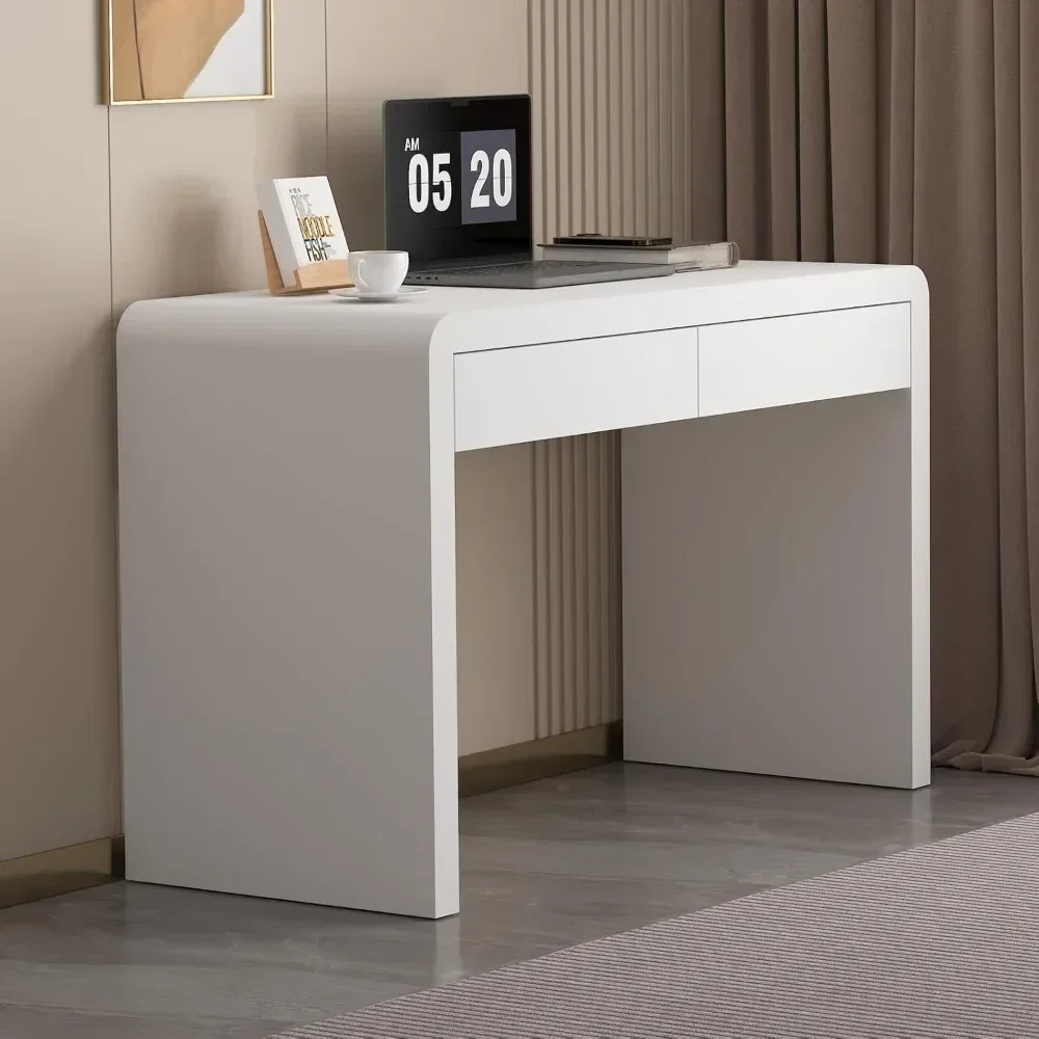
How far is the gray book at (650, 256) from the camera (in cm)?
495.3
